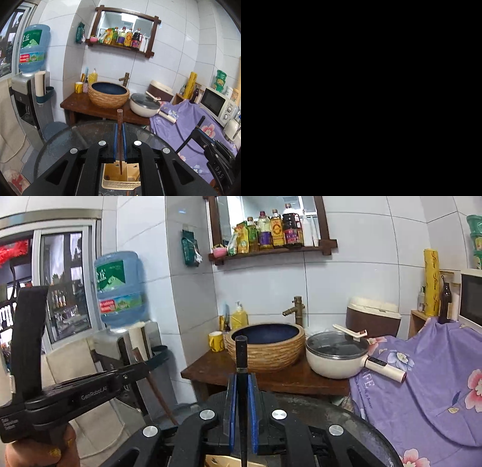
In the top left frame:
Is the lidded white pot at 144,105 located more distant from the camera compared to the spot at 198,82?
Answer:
no
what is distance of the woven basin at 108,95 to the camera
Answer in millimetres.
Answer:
682mm
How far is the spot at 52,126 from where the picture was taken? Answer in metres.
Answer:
0.722m
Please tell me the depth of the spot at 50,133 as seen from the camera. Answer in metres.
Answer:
0.636m
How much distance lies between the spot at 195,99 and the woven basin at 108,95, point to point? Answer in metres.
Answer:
0.949m
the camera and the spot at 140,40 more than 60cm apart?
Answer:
yes
